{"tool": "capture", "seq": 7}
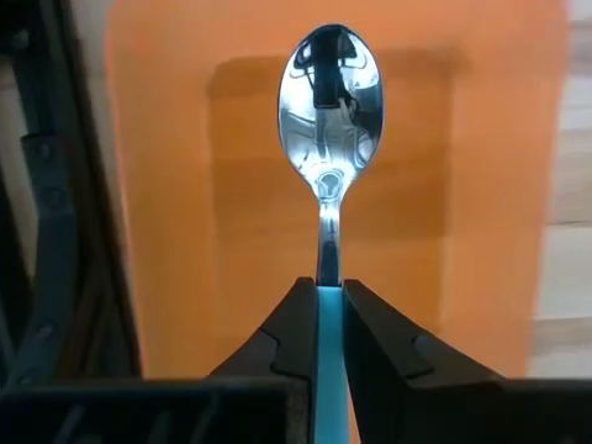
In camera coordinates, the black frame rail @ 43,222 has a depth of 7 inches.
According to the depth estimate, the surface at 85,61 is 7 inches from the camera.
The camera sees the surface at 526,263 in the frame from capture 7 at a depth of 7 inches.
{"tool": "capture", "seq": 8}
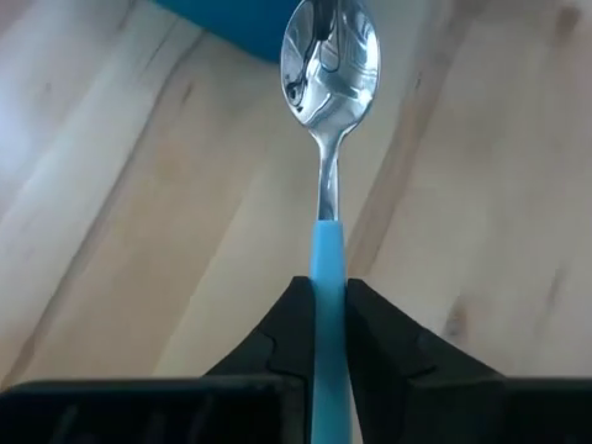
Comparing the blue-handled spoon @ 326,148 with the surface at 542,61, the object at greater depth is the surface at 542,61.
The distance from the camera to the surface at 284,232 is 6 inches.
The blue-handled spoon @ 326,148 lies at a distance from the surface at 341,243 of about 1 inch.
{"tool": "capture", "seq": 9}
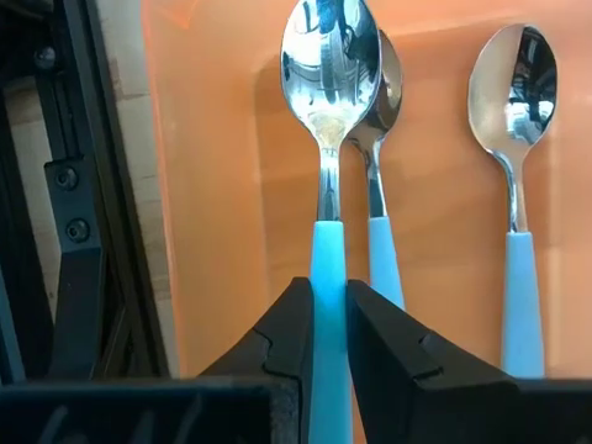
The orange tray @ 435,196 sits 6 inches from the camera.
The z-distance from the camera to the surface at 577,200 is 6 inches.
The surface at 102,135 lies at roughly 6 inches from the camera.
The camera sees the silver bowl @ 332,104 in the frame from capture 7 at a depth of 4 inches.
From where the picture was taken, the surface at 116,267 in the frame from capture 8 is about 6 inches away.
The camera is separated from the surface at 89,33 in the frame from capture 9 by 6 inches.
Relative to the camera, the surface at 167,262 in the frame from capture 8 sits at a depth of 6 inches.
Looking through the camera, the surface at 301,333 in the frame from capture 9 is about 3 inches away.
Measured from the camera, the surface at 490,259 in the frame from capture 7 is 7 inches away.
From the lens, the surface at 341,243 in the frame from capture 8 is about 4 inches away.
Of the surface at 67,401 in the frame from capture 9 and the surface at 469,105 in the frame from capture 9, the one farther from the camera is the surface at 469,105 in the frame from capture 9.
